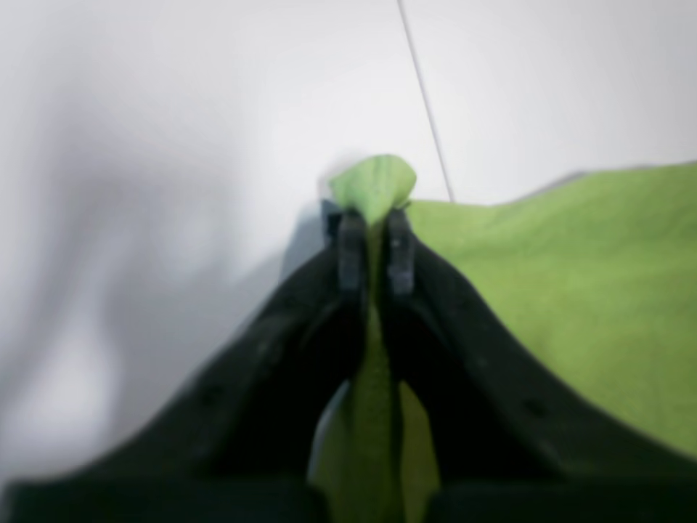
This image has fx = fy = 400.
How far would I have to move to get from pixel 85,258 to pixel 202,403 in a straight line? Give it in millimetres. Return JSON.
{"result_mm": 67}

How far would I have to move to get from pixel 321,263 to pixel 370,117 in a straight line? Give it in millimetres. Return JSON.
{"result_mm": 58}

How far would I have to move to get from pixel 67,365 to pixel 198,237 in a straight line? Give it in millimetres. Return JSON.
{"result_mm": 45}

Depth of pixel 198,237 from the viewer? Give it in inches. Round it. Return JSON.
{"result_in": 4}

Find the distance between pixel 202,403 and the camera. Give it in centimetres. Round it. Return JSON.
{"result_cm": 6}

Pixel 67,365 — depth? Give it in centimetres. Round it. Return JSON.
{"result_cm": 10}

